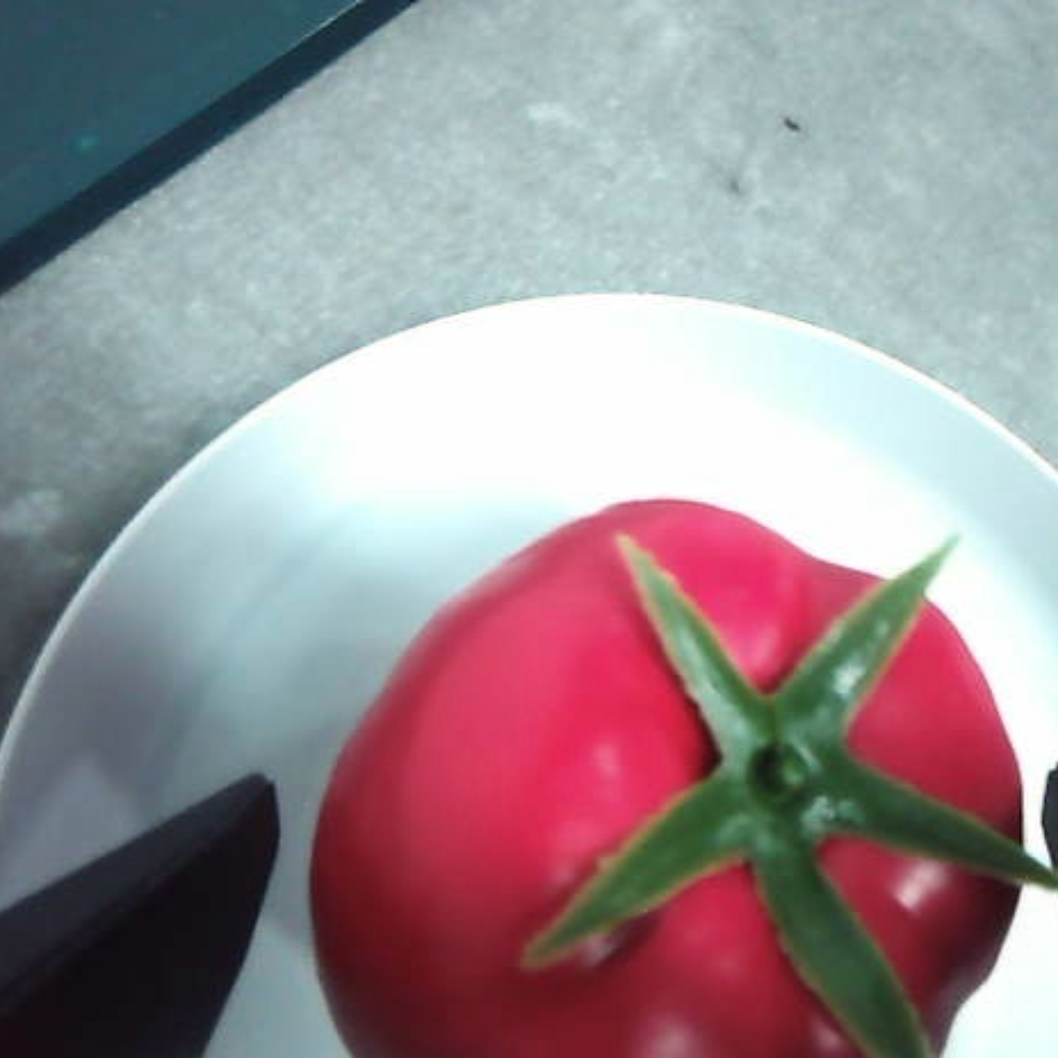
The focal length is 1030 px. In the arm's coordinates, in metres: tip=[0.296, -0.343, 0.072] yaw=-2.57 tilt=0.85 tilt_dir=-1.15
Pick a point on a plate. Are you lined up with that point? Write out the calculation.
Plate: at (372, 454)
Spot straight below the gripper: (673, 797)
Gap right in the picture ~ -0.045 m
Gap up in the picture ~ 0.062 m
Picture right, in the arm's axes = (cos(yaw), sin(yaw)) = (cos(-2.57), sin(-2.57)) = (-0.841, -0.541)
Picture up, in the arm's axes = (-sin(yaw), cos(yaw)) = (0.541, -0.841)
Move = gap right * picture right + gap up * picture up = -0.045 * (-0.841, -0.541) + 0.062 * (0.541, -0.841) = (0.071, -0.028) m
Goal = tip + move = (0.296, -0.343) + (0.071, -0.028) = (0.367, -0.371) m
Length of the move = sqrt(0.071**2 + (-0.028)**2) = 0.076 m
Lined up (within 0.02 m)? 0.076 >= 0.02, so no
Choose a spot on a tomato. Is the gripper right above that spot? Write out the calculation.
Tomato: at (641, 817)
Spot straight below the gripper: (673, 797)
Gap right in the picture ~ -0.008 m
Gap up in the picture ~ -0.008 m
Picture right, in the arm's axes = (cos(yaw), sin(yaw)) = (cos(-2.57), sin(-2.57)) = (-0.841, -0.541)
Picture up, in the arm's axes = (-sin(yaw), cos(yaw)) = (0.541, -0.841)
Move = gap right * picture right + gap up * picture up = -0.008 * (-0.841, -0.541) + (-0.008) * (0.541, -0.841) = (0.002, 0.011) m
Goal = tip + move = (0.296, -0.343) + (0.002, 0.011) = (0.298, -0.332) m
Length of the move = sqrt(0.002**2 + 0.011**2) = 0.011 m
Lined up (within 0.02 m)? 0.011 < 0.02, so yes
